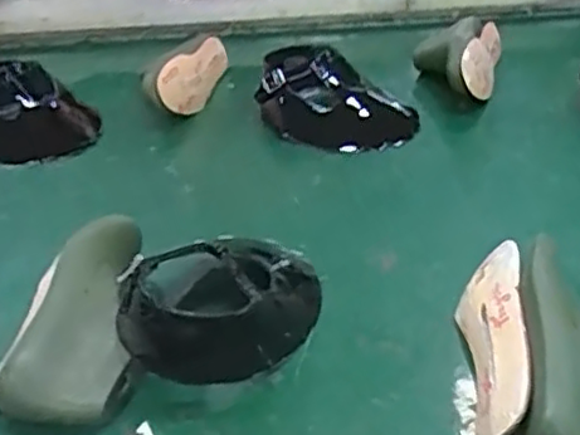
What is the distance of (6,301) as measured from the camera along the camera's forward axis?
65.7cm

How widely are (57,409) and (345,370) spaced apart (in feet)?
0.605

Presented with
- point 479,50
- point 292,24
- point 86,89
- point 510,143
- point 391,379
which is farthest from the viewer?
point 86,89

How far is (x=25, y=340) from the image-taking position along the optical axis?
21.17 inches

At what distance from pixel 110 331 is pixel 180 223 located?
0.653ft

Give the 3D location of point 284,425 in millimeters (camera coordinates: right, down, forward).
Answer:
(-3, 129, 503)

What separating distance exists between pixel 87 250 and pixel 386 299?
0.216 meters

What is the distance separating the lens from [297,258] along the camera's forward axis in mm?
642

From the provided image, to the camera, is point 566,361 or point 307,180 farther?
point 307,180

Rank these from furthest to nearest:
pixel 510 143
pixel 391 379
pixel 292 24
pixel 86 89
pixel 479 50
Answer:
pixel 86 89, pixel 292 24, pixel 479 50, pixel 510 143, pixel 391 379

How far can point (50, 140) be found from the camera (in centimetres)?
85.6

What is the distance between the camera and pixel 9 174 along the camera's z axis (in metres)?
0.853

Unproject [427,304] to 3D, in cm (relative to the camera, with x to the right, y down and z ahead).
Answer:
(9.7, 6.2, 57.2)

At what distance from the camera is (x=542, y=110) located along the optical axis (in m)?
0.786

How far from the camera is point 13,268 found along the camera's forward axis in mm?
695

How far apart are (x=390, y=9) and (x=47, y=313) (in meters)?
0.664

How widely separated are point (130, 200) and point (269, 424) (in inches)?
12.84

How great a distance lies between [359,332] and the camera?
55.8 centimetres

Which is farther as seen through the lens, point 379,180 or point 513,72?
point 513,72

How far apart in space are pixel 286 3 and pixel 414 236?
0.584 metres

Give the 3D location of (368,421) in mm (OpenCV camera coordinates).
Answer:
(48, 126, 499)

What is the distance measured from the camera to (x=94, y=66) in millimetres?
1175

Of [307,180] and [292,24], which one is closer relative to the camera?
[307,180]
